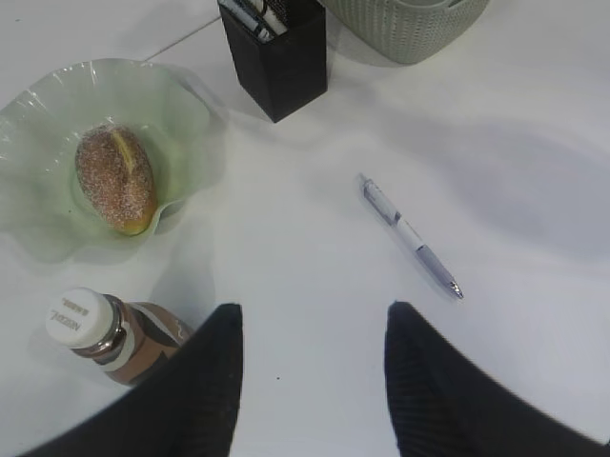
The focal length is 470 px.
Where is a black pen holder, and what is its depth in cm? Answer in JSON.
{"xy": [282, 70], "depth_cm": 44.8}
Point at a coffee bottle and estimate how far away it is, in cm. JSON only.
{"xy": [130, 338], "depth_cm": 29.1}
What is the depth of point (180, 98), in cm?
46.4
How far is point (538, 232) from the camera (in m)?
0.434
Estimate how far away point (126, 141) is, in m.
0.434
